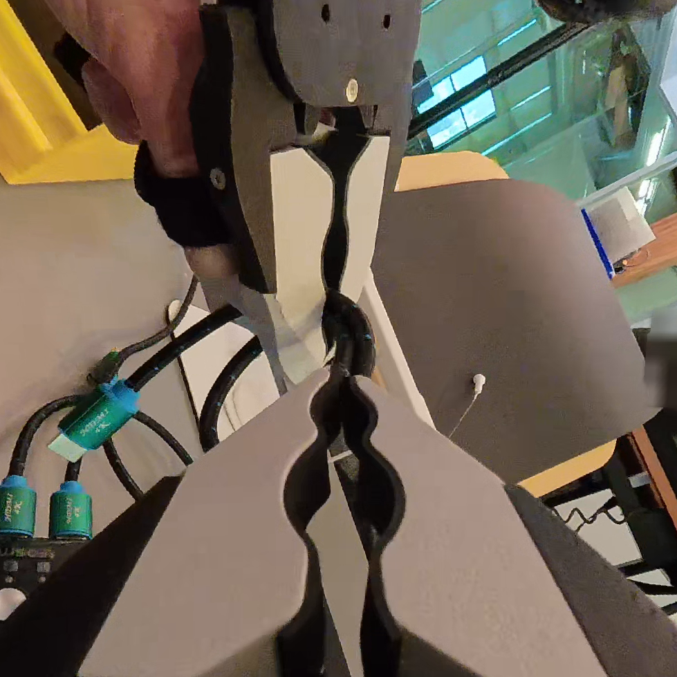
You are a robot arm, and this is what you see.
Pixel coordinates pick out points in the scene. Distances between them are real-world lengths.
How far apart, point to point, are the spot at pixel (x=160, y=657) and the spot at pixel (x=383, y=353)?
around 39.9 centimeters
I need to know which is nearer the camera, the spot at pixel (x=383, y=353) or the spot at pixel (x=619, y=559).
the spot at pixel (x=383, y=353)
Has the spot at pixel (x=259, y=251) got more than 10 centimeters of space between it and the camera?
yes
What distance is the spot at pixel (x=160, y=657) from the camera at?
around 6.1 centimeters
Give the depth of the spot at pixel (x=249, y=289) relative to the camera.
around 18.2 centimeters
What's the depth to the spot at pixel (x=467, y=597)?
around 6.9 centimeters
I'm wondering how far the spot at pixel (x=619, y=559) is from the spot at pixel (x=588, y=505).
around 25.5 centimeters
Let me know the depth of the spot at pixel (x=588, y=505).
around 221.8 centimeters
